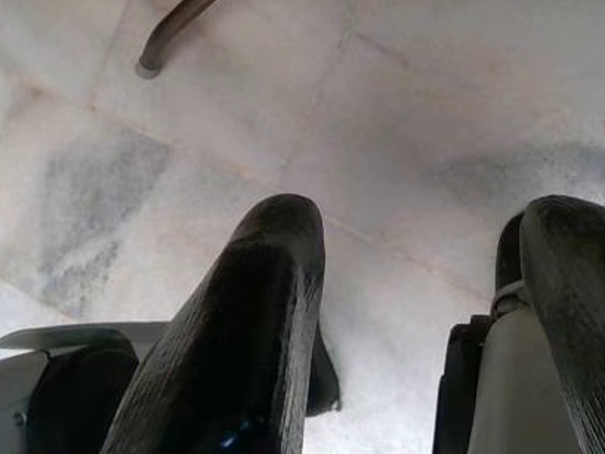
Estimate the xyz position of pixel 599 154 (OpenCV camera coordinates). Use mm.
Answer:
(288, -70, 558)

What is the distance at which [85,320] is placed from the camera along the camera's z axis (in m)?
0.771

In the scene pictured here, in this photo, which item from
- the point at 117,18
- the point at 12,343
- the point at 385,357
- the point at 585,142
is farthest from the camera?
the point at 117,18

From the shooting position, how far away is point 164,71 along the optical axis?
713 millimetres

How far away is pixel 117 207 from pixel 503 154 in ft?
1.502

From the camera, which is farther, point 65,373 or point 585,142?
point 585,142

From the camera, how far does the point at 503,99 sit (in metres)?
0.583

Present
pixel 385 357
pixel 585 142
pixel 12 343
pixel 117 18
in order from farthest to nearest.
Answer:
pixel 117 18
pixel 385 357
pixel 585 142
pixel 12 343

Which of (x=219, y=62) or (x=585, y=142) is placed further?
(x=219, y=62)

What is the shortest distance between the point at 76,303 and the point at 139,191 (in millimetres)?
167

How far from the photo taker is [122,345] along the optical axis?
1.279ft

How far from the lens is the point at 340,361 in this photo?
2.152 ft

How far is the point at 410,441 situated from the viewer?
634mm

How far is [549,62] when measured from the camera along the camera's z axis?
567 millimetres

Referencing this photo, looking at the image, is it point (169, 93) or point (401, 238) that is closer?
point (401, 238)

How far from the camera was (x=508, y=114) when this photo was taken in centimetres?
58.3

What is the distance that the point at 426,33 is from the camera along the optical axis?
0.604 meters

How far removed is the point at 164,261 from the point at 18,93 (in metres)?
0.313

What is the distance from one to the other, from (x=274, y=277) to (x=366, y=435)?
24.49 inches

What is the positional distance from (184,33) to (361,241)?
1.066 ft

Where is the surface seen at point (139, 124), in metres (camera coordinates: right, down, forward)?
(-0.196, -0.124, 0.728)

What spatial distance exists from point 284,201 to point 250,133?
59.4 cm

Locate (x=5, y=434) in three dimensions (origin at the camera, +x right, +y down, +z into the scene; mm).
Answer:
(-141, 98, 303)
